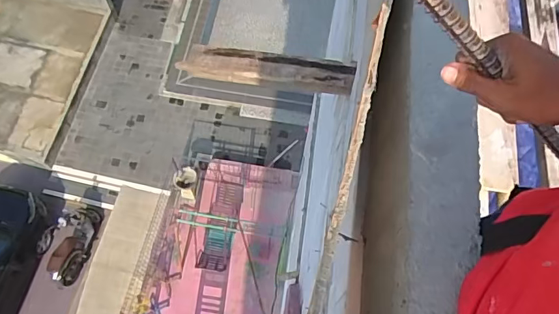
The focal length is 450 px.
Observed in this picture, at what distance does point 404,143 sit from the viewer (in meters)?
0.625

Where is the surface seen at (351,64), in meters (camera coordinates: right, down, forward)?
(0.259, -0.335, 1.620)

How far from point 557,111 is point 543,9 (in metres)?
1.585

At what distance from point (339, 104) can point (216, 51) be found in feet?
1.684

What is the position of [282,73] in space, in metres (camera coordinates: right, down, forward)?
(0.010, -0.292, 1.578)

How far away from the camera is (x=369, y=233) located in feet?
2.572

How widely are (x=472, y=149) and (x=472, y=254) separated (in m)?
0.142

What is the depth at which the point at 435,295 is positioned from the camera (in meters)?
0.511

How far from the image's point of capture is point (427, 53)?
0.629 m

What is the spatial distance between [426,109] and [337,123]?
3.820 ft

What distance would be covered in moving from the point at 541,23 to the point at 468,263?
1.525 m

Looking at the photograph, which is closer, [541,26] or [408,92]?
[408,92]

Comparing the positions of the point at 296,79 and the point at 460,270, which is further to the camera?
the point at 296,79

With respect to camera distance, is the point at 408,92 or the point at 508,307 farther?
the point at 408,92

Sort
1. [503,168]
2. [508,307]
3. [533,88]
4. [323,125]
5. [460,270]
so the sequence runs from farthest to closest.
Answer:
[323,125] > [503,168] > [460,270] > [533,88] > [508,307]

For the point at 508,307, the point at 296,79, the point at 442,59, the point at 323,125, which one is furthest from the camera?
the point at 323,125

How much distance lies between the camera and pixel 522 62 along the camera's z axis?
1.318ft

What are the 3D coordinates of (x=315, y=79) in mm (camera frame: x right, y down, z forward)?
(124, -270, 1574)

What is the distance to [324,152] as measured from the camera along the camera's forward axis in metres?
1.966

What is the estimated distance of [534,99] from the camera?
1.274 feet

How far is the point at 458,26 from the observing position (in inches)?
14.69

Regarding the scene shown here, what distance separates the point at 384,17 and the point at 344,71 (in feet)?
2.954

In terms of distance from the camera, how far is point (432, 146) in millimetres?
592
